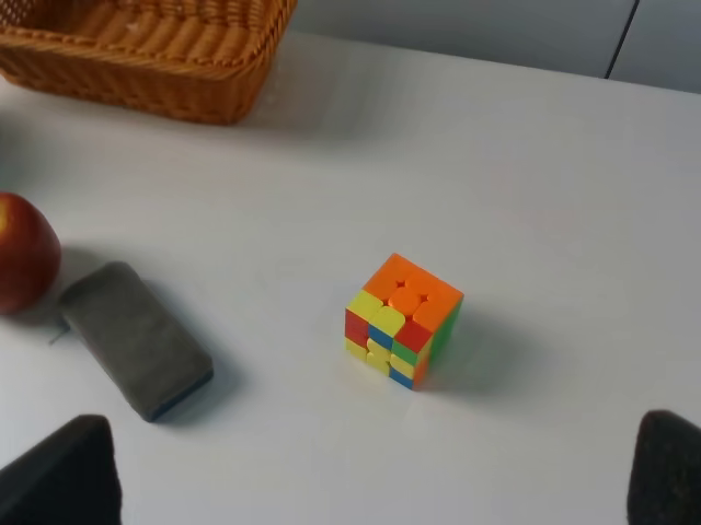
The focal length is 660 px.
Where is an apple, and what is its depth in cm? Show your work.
Position in the image: (24, 254)
Edge pixels: (30, 203), (30, 306)
Apparent size = 306 - 203 = 103 px
Physical size ≈ 6.9 cm
Distance = focal length · physical size / apparent size = 660 · 6.9 / 103 = 44.2 cm
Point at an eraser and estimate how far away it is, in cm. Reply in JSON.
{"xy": [137, 340], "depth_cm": 42.5}
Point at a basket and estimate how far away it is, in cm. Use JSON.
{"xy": [148, 55], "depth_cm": 50.5}
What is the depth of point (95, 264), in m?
0.492
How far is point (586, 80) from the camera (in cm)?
62.2
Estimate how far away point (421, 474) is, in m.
0.409
